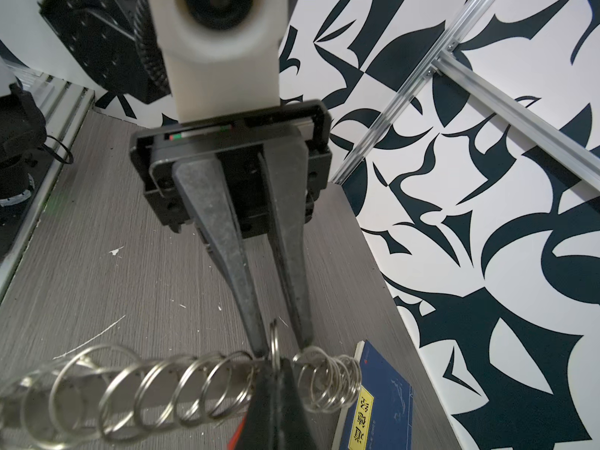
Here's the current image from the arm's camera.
what correction lines the end effector up with the yellow label located at <363, 414>? horizontal and vertical
Use centimetres. Reply in plain English.
To line the gripper up with the yellow label located at <363, 414>, it should move 14.1 cm to the right and 33.9 cm down.
camera to the yellow label located at <363, 414> distance pls
Use centimetres. Reply in plain English.
In this image, the depth of the yellow label located at <363, 414> is roughly 39.7 cm.
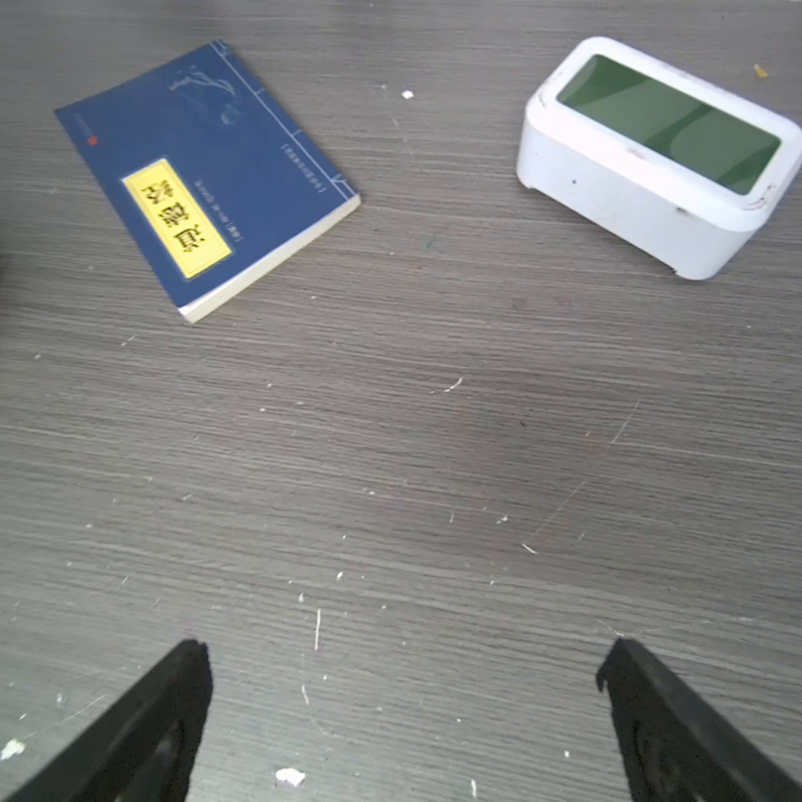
what correction lines the end effector up with the blue book located at <222, 188>? horizontal and vertical
Use centimetres. Reply in plain English.
To line the gripper up with the blue book located at <222, 188>, it should move 11.8 cm to the left and 7.4 cm up.
camera to the blue book located at <222, 188> distance pls
Use centimetres. Reply in plain English.
In this image, the depth of the blue book located at <222, 188> is roughly 29.1 cm.
